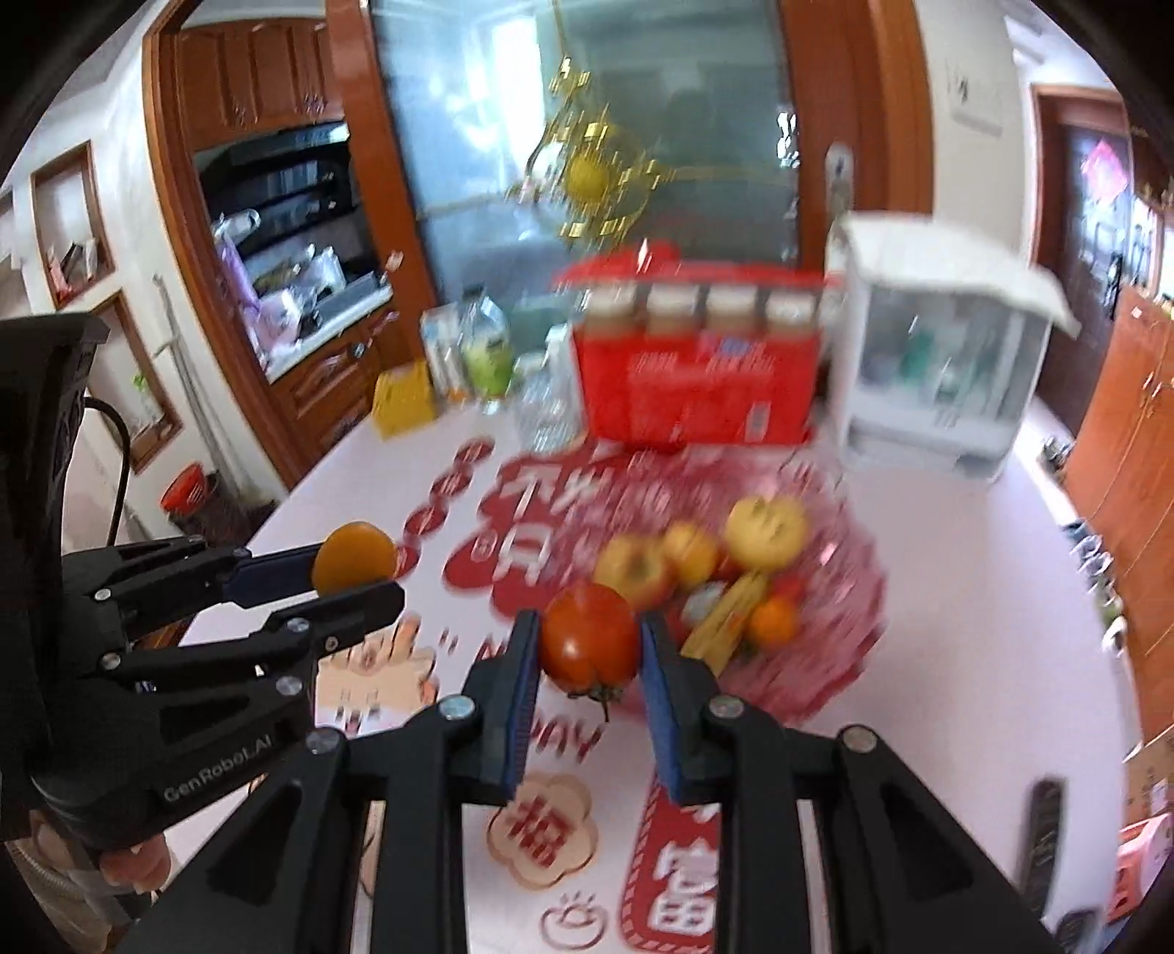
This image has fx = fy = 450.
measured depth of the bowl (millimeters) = 323
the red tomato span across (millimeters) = 26
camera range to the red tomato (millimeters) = 109
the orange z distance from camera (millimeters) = 144
